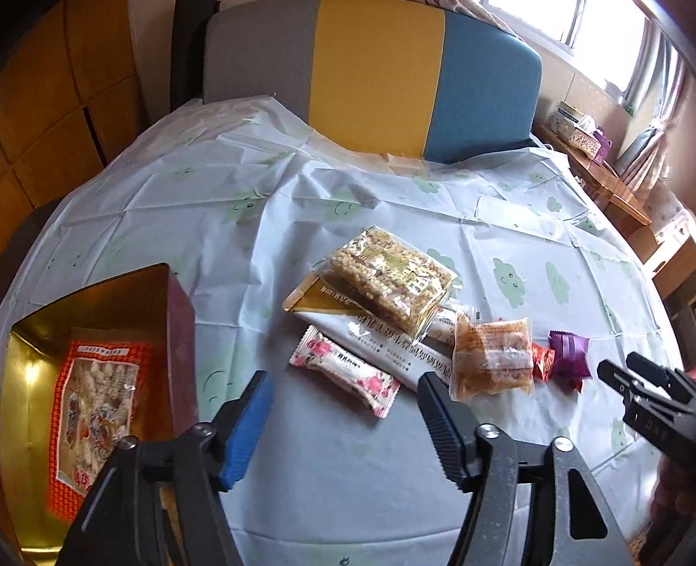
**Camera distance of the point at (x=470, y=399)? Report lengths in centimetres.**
Roughly 20 centimetres from the viewpoint.

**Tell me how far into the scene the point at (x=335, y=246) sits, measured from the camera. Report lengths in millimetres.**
272 millimetres.

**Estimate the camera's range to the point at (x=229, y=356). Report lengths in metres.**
0.20 metres or so.

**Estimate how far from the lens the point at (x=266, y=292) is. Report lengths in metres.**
I'd say 0.24 metres.

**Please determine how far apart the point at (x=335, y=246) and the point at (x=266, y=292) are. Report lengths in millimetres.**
Approximately 82 millimetres.

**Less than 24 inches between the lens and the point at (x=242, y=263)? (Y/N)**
Y

